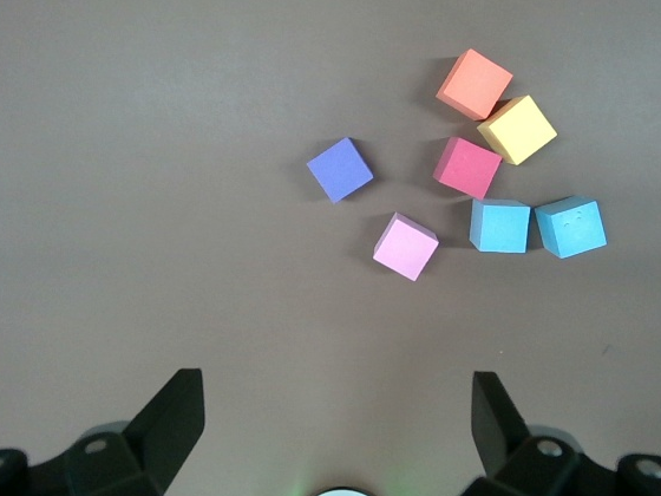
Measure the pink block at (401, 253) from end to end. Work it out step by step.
Actual size ≈ 6.7 cm
Opposite edges: (392, 270), (418, 224)
Size in pixels = sqrt((418 - 392)^2 + (270 - 224)^2) = 53 px
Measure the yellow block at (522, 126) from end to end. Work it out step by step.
Actual size ≈ 7.2 cm
Opposite edges: (492, 149), (541, 112)
Size in pixels = sqrt((541 - 492)^2 + (149 - 112)^2) = 61 px
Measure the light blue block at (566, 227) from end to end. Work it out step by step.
Actual size ≈ 7.6 cm
Opposite edges: (542, 235), (600, 217)
Size in pixels = sqrt((600 - 542)^2 + (235 - 217)^2) = 61 px
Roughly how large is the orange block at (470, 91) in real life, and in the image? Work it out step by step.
Actual size ≈ 6.8 cm
Opposite edges: (459, 110), (490, 60)
Size in pixels = sqrt((490 - 459)^2 + (110 - 60)^2) = 59 px
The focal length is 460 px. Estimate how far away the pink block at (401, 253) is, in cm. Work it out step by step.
Distance = focal length * actual size / size in pixels = 460 * 6.7 / 53 = 58.2 cm
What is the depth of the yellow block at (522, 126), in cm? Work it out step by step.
Distance = focal length * actual size / size in pixels = 460 * 7.2 / 61 = 54.3 cm
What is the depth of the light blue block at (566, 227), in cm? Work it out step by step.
Distance = focal length * actual size / size in pixels = 460 * 7.6 / 61 = 57.3 cm
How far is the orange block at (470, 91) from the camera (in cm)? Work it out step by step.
Distance = focal length * actual size / size in pixels = 460 * 6.8 / 59 = 53.0 cm
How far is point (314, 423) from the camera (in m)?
0.70
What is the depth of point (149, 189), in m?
0.63
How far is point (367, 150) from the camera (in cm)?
62.3
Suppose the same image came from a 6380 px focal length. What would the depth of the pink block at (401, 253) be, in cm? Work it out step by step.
Distance = focal length * actual size / size in pixels = 6380 * 6.7 / 53 = 806.5 cm
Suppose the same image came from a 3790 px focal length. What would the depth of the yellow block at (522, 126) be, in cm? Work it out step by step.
Distance = focal length * actual size / size in pixels = 3790 * 7.2 / 61 = 447.3 cm
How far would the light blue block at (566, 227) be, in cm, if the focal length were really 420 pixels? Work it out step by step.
Distance = focal length * actual size / size in pixels = 420 * 7.6 / 61 = 52.3 cm
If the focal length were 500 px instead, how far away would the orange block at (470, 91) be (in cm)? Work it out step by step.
Distance = focal length * actual size / size in pixels = 500 * 6.8 / 59 = 57.6 cm
